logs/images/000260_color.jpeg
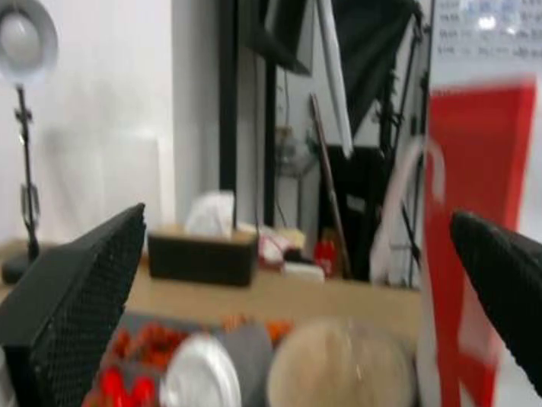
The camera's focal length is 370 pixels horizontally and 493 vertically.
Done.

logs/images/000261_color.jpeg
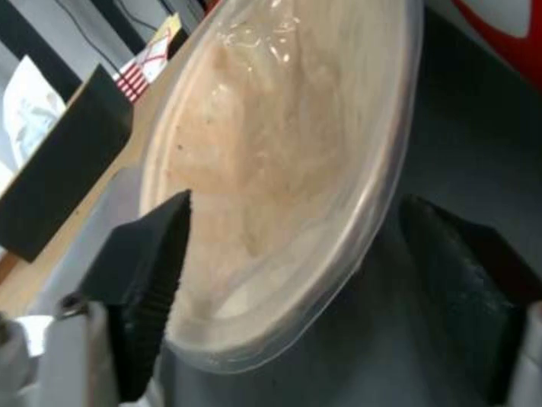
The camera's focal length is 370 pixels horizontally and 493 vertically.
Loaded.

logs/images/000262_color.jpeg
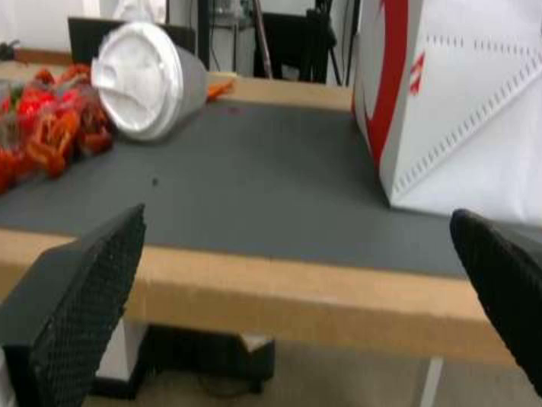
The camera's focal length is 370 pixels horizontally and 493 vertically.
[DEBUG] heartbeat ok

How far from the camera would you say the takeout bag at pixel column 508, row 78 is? 10.1 inches.
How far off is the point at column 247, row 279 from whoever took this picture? 8.1 inches.
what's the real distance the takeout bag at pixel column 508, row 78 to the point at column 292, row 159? 7.4 inches.
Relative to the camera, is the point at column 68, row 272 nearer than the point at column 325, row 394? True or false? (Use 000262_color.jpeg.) True.
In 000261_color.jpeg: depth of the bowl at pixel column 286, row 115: 8.7 inches.
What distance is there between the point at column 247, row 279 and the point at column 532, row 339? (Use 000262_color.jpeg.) 5.5 inches.
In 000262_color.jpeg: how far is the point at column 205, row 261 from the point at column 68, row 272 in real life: 5.4 inches.
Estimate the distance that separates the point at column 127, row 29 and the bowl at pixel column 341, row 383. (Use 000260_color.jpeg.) 29.5 inches.
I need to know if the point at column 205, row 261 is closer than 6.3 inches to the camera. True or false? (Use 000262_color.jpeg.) False.
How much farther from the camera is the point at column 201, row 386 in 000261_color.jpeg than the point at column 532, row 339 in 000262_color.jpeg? 4.7 inches.
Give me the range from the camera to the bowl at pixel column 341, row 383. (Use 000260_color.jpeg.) 18.4 inches.
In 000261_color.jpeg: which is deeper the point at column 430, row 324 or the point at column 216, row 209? The point at column 216, row 209.
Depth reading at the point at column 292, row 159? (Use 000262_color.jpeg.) 14.8 inches.
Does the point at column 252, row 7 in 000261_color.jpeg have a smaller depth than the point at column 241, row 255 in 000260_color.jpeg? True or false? True.
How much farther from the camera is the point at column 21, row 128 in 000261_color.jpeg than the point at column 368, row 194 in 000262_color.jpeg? 8.5 inches.
